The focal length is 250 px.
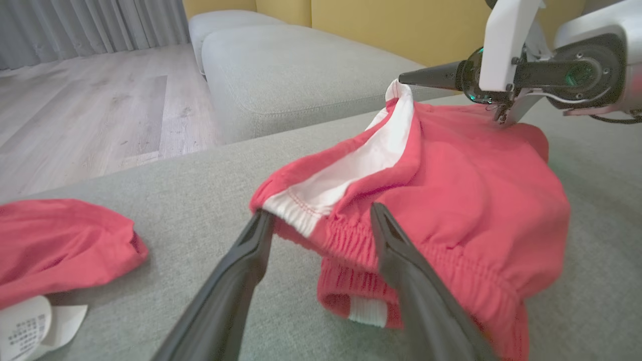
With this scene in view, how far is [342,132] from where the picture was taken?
0.30 m

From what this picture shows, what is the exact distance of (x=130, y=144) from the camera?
101.5 cm

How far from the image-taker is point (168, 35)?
8.660 feet

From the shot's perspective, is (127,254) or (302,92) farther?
(302,92)

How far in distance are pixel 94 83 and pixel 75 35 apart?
4.394ft

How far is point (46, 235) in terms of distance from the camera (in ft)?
0.52

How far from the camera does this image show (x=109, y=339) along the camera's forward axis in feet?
0.39

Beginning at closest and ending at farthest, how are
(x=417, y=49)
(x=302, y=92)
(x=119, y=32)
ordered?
1. (x=302, y=92)
2. (x=417, y=49)
3. (x=119, y=32)

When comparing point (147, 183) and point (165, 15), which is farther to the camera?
point (165, 15)

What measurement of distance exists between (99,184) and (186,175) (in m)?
0.09

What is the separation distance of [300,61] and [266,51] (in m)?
0.17

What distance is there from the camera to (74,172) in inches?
34.11

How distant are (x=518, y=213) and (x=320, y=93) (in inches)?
17.26

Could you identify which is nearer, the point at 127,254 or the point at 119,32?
the point at 127,254

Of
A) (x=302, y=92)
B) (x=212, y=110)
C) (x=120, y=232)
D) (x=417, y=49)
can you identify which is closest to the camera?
(x=120, y=232)

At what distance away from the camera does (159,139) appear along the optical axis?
3.417ft

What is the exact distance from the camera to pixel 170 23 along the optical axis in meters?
2.59

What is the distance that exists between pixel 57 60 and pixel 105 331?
3.67 metres

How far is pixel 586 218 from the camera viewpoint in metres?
0.18

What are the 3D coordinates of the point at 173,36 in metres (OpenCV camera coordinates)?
(-1.650, -1.736, 2.665)

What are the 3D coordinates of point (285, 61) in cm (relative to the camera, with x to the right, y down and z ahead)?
(-8.8, -32.3, 60.5)

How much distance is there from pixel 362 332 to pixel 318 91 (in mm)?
465

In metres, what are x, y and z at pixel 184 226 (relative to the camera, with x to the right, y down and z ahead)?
(-0.099, 0.025, 0.176)
